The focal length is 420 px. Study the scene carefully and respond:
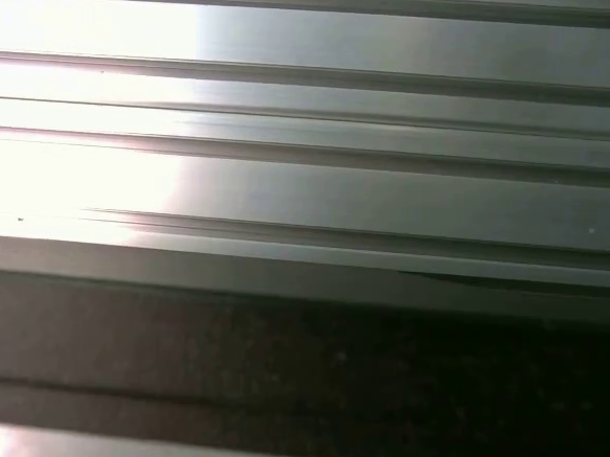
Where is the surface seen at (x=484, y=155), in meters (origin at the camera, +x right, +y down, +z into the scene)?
(0.092, -0.037, 0.209)

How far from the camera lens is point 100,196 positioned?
0.753ft

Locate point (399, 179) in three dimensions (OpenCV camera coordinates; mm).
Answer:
(49, -26, 216)

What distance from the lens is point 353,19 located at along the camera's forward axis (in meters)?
0.210

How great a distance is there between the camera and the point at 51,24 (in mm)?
221

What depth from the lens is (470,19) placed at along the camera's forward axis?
0.672 ft

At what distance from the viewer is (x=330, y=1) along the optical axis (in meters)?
0.210

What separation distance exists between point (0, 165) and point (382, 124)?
8.35 inches

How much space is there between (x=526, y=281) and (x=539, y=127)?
0.260ft

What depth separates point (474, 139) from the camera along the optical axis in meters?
0.209

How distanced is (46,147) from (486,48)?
238 mm

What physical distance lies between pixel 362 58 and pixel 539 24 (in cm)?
8.8

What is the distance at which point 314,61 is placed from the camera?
0.212 meters

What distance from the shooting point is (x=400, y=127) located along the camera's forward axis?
21.2 centimetres

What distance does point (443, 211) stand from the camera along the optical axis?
0.705 feet

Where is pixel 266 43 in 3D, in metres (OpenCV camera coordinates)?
(-0.020, -0.095, 0.214)

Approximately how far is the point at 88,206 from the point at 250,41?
0.415 ft

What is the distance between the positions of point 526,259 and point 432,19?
0.132 metres
